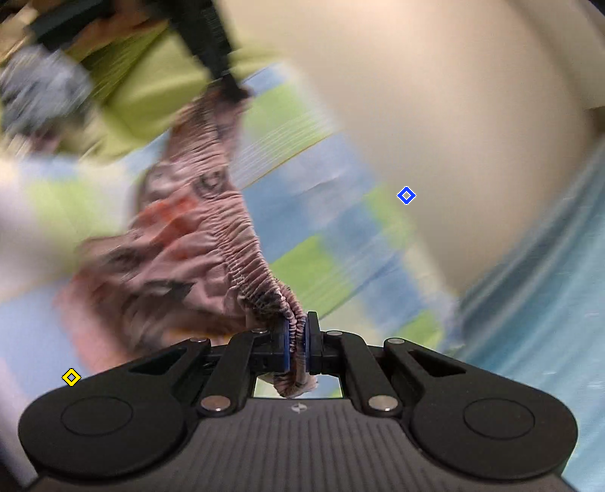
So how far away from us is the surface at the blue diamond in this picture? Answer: 0.943 meters
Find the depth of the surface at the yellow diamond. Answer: 0.201 meters
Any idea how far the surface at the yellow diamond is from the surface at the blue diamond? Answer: 1.020 meters
